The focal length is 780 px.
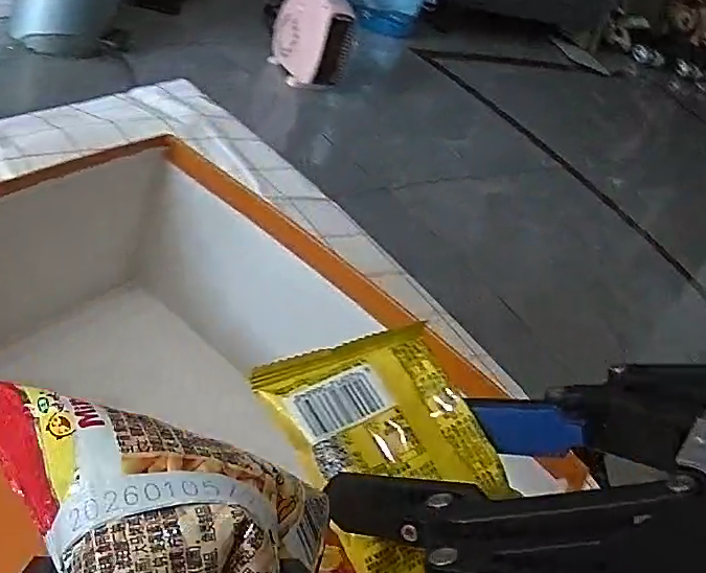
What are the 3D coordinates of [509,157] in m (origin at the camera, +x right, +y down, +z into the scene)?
(0.425, -0.346, 2.041)

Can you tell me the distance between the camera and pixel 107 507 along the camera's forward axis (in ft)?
0.399

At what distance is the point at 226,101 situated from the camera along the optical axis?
1665mm

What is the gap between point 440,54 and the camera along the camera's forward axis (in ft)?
8.272

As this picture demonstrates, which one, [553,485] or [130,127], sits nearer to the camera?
[553,485]

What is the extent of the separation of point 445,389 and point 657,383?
0.068m

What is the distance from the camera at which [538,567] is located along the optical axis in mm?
146

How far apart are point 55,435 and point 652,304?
180.7cm

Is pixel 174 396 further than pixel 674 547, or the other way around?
pixel 174 396

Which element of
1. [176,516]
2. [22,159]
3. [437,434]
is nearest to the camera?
[176,516]

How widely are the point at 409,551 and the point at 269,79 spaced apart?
5.721ft

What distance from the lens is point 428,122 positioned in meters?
1.999

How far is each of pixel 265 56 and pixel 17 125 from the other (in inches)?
56.24

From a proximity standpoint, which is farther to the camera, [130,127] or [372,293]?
[130,127]

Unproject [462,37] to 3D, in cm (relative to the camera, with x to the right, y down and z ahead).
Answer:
(43.8, -92.9, 281.0)

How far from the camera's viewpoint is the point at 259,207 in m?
0.416

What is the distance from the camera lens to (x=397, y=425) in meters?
0.234

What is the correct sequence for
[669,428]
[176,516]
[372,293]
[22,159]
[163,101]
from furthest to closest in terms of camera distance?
[163,101] → [22,159] → [372,293] → [669,428] → [176,516]

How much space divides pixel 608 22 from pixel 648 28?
590 mm

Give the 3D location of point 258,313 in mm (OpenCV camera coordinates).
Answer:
(-54, 15, 446)

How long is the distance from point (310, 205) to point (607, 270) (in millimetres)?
1303

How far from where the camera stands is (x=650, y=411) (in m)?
0.217

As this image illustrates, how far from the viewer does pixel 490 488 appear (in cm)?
22.9
